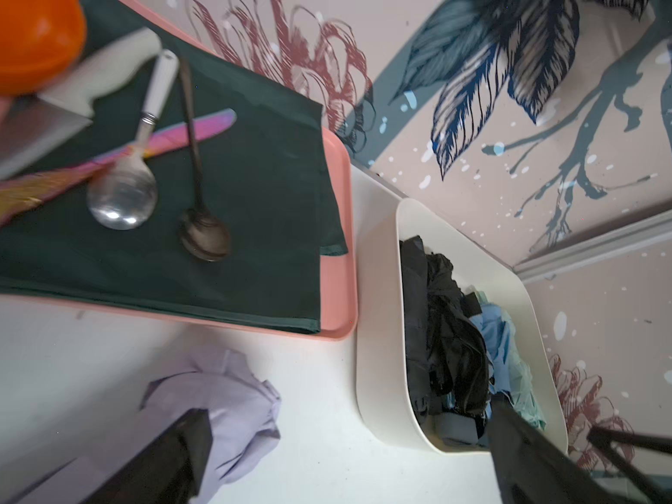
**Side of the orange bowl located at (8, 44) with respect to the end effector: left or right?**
left

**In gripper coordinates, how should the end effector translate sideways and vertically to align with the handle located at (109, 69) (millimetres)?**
left by 187, then up by 106

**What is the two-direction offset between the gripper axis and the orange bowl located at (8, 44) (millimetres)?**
left by 199, then up by 114

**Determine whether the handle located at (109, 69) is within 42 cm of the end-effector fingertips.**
yes

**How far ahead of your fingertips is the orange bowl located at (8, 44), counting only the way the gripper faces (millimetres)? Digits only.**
140

